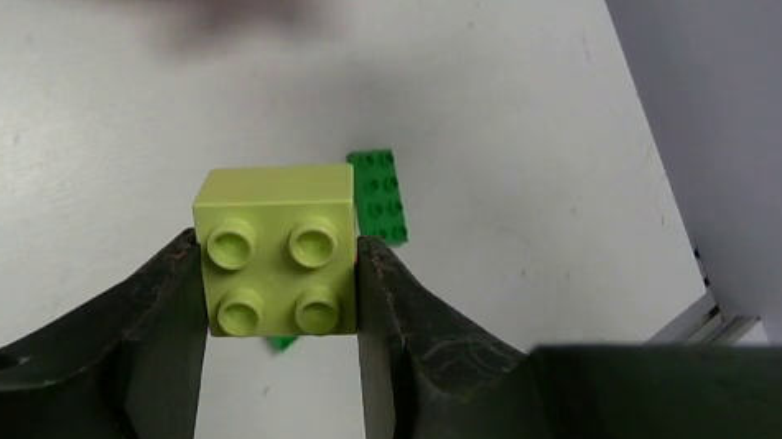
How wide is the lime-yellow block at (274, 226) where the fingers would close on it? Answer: Side to side, the width of the lime-yellow block at (274, 226) is about 3.0 cm.
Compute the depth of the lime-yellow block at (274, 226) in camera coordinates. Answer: The lime-yellow block at (274, 226) appears at a camera distance of 12.7 cm.
